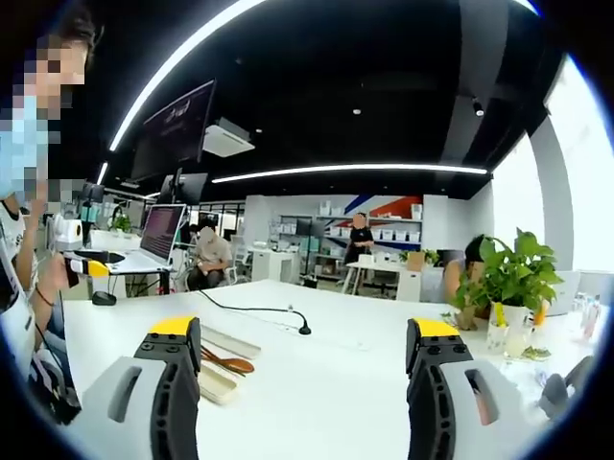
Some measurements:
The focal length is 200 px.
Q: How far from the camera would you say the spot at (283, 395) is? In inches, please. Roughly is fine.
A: ~10 in
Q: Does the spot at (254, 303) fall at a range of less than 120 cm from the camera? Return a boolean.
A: True
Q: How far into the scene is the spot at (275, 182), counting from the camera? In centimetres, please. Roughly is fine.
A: ~538 cm
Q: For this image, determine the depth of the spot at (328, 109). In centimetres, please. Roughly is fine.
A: ~237 cm
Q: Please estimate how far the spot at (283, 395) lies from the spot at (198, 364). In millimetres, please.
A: ~286 mm
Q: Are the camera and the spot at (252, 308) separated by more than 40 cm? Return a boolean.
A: True
